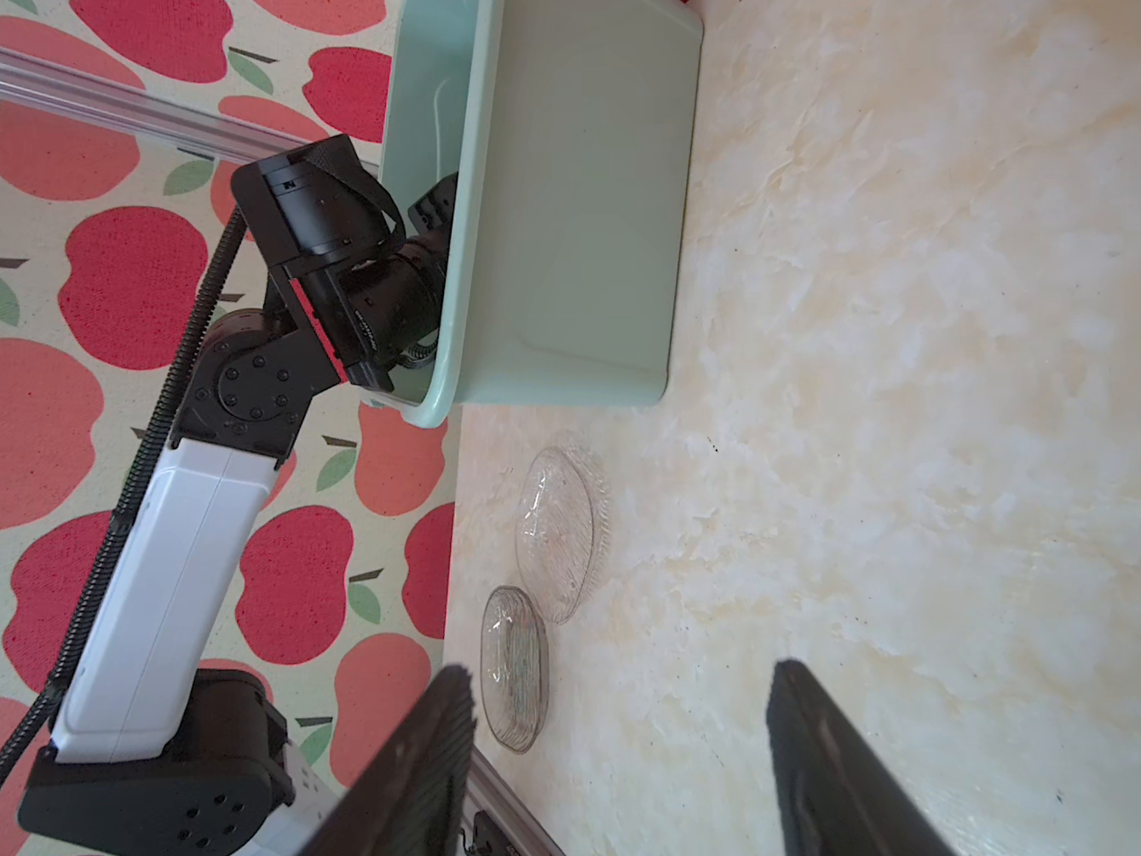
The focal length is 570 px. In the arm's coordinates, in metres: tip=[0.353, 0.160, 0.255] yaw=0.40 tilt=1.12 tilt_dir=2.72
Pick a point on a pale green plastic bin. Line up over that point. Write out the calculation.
Pale green plastic bin: at (544, 51)
Spot straight below the gripper: (1097, 592)
Offset right in the picture ~ -0.194 m
Offset up in the picture ~ 0.304 m
Picture right, in the arm's axes = (cos(yaw), sin(yaw)) = (cos(0.40), sin(0.40)) = (0.921, 0.389)
Picture up, in the arm's axes = (-sin(yaw), cos(yaw)) = (-0.389, 0.921)
Move = offset right * picture right + offset up * picture up = -0.194 * (0.921, 0.389) + 0.304 * (-0.389, 0.921) = (-0.297, 0.205) m
Goal = tip + move = (0.353, 0.160) + (-0.297, 0.205) = (0.056, 0.365) m
Distance to move = sqrt((-0.297)**2 + 0.205**2) = 0.361 m
Lined up before the move (within 0.02 m)? 0.361 >= 0.02, so no
